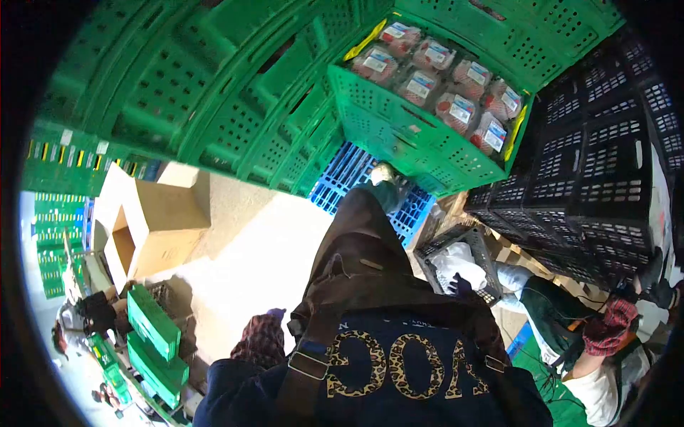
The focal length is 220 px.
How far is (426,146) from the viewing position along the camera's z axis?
26.92 inches

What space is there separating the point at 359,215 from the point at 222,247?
4.103ft

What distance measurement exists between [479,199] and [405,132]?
2.128 feet

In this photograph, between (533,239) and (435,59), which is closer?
(435,59)

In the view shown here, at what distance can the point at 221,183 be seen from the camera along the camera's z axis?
1.37 metres

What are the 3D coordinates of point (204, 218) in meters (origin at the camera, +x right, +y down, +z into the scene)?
(-1.154, 0.008, 1.380)

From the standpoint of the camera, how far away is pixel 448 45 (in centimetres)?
54.3

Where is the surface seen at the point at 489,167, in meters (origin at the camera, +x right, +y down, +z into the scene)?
(0.384, -0.144, 0.535)

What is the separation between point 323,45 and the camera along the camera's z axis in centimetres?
44.1

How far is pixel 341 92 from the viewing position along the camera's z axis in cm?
67.0

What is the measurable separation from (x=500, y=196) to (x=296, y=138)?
89.2cm

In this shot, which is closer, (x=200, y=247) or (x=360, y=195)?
(x=360, y=195)

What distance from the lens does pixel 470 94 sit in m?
0.54

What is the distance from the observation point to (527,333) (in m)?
1.32

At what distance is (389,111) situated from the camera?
2.041 feet

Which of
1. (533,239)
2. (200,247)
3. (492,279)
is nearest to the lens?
(533,239)

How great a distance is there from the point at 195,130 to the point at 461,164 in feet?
2.31

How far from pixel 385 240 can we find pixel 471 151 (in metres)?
0.37

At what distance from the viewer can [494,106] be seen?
0.54 metres

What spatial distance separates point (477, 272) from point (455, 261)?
0.18m

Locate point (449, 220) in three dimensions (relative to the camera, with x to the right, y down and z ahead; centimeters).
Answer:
(58.9, 1.6, 130.6)

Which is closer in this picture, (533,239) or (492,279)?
(533,239)

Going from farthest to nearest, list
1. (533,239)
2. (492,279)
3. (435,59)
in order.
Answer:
1. (492,279)
2. (533,239)
3. (435,59)
